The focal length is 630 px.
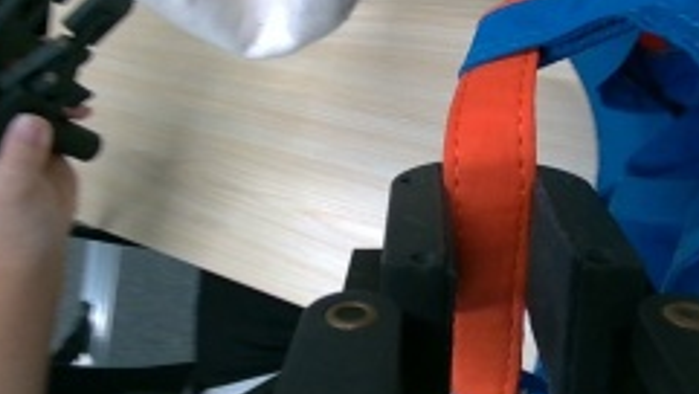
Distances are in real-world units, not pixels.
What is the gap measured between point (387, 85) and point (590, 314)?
0.351m

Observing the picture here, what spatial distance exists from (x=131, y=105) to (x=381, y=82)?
238mm

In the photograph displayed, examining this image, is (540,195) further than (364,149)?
No

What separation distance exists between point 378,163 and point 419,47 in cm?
8.1

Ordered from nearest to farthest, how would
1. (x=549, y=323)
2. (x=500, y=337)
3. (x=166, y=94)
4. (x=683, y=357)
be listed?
(x=683, y=357) < (x=549, y=323) < (x=500, y=337) < (x=166, y=94)

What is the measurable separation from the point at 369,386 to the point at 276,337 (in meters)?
0.518

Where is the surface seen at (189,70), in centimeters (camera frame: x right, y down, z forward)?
(-12.2, -9.9, 50.9)

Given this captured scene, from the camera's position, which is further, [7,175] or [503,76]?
[7,175]

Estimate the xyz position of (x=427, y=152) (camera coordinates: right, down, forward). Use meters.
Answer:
(0.051, -0.029, 0.403)

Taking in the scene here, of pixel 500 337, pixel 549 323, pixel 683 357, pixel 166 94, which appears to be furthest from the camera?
pixel 166 94

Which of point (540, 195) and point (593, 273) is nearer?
point (593, 273)

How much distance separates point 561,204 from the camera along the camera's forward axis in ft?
0.289

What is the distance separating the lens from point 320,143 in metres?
0.447

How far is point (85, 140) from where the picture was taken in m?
0.469

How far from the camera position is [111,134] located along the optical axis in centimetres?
56.4

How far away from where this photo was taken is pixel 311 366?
0.065 metres

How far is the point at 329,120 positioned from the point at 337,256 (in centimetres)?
9.5

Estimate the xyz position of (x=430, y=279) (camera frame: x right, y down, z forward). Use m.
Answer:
(0.010, 0.010, 0.077)

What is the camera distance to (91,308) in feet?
5.105

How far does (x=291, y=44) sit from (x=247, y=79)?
0.712ft

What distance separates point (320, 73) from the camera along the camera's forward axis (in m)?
0.443

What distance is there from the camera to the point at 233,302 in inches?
23.23

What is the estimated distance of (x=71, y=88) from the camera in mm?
390
